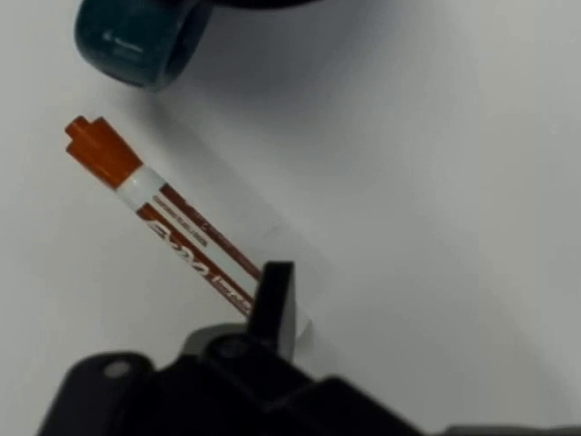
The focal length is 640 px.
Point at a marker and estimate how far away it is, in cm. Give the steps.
Position in the image: (190, 237)
Edges: (150, 228), (180, 195)
Size in the image = sqrt((180 - 150)^2 + (228 - 195)^2) = 45 px
Actual size: about 1.7 cm
Distance from the camera = focal length * actual size / size in the image = 640 * 1.7 / 45 = 24.2 cm
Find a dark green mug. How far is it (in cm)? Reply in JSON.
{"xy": [129, 27], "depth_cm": 17.1}
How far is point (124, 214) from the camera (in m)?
0.264
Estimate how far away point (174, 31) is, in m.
0.174
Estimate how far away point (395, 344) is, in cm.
29.1
